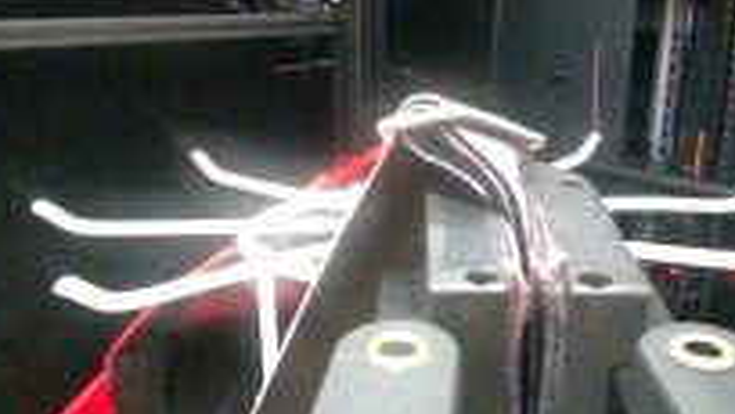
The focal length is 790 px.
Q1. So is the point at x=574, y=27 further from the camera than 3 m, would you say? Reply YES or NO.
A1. NO

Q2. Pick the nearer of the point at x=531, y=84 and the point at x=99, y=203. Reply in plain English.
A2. The closer one is the point at x=99, y=203.

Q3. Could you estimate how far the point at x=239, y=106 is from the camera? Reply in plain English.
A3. About 1.51 m.

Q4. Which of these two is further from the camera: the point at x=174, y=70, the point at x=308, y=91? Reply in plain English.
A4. My answer is the point at x=308, y=91.

